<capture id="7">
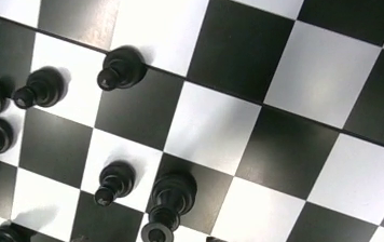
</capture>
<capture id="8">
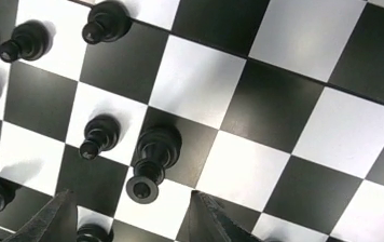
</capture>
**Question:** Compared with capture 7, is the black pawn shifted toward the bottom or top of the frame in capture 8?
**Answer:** top

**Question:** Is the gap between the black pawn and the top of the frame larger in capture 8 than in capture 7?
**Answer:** no

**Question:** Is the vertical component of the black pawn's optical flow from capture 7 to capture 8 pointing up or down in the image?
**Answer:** up

